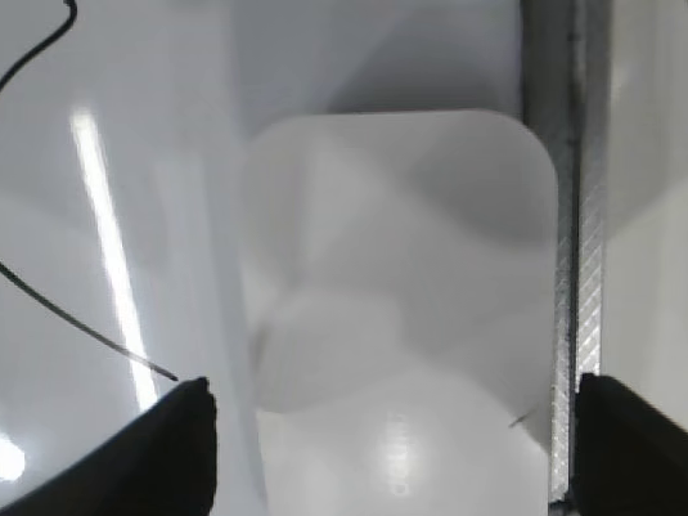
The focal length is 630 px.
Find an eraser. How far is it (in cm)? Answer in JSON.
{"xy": [401, 362], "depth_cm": 12.4}
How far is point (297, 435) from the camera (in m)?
0.13
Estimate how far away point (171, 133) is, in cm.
14.8
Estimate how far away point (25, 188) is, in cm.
15.7
